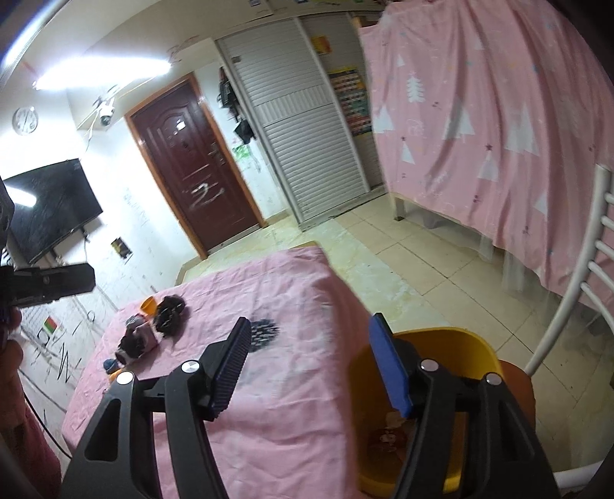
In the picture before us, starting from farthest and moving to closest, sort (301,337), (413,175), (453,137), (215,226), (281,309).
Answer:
(215,226), (413,175), (453,137), (281,309), (301,337)

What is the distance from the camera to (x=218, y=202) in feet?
8.085

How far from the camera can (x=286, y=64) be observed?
1.458 m

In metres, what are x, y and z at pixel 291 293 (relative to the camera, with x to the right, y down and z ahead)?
(-0.021, 0.038, 0.283)

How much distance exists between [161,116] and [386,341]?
9.356ft

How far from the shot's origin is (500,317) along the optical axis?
79.4 cm

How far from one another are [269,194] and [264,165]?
0.349 meters

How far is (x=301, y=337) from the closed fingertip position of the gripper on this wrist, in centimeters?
10.5

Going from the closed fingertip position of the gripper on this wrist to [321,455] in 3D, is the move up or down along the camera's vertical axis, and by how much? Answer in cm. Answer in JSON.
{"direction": "down", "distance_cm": 10.0}

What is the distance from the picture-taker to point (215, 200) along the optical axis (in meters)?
2.444

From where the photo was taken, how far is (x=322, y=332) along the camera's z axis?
0.735 ft

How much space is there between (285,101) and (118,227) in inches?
71.41

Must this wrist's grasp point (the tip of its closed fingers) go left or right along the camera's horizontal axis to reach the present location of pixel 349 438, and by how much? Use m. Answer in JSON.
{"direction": "right", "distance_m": 0.028}

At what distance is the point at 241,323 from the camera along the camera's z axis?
0.360ft

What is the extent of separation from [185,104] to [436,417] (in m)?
2.829

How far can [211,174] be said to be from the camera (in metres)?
2.298

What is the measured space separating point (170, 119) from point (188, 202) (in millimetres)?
994

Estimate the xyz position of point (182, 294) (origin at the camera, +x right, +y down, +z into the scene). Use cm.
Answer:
(-23.7, 6.1, 39.7)

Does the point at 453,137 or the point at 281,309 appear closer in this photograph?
the point at 281,309

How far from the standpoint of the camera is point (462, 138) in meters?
0.834

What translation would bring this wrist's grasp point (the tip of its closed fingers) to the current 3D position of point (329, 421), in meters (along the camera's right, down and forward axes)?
(0.014, 0.083, 0.019)

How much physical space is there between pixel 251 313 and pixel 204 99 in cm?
255.6

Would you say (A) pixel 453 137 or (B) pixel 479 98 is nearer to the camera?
(B) pixel 479 98

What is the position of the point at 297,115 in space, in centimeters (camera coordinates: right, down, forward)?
(-8.9, -123.4, 170.8)

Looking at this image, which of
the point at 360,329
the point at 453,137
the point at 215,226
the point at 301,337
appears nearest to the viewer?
the point at 301,337

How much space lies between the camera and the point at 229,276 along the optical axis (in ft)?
1.232

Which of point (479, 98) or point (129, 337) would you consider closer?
point (129, 337)
